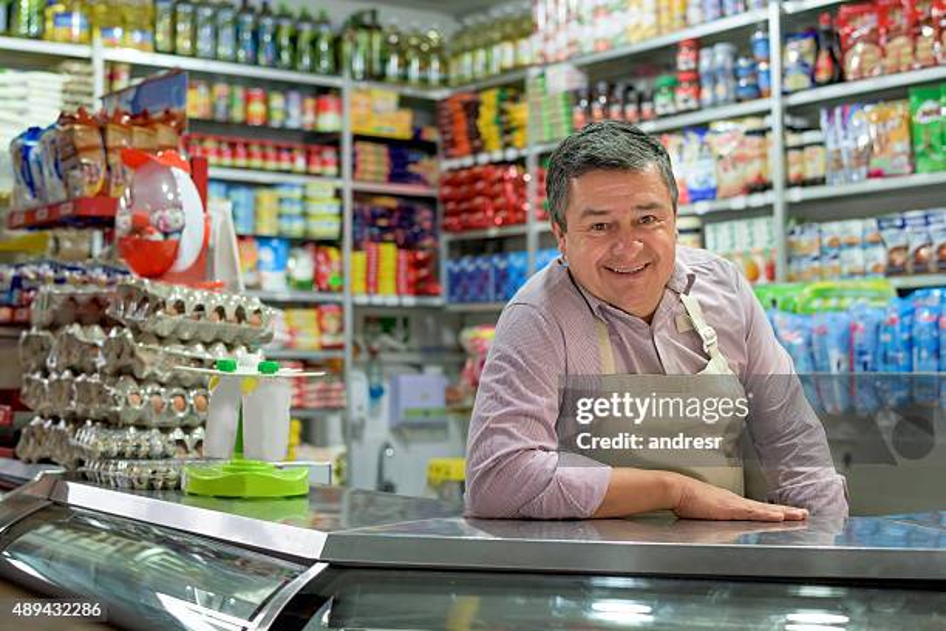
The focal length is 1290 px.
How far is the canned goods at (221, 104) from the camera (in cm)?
709.2
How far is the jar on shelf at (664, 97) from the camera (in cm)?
620.3
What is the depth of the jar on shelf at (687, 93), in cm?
608.2
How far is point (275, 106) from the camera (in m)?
7.281
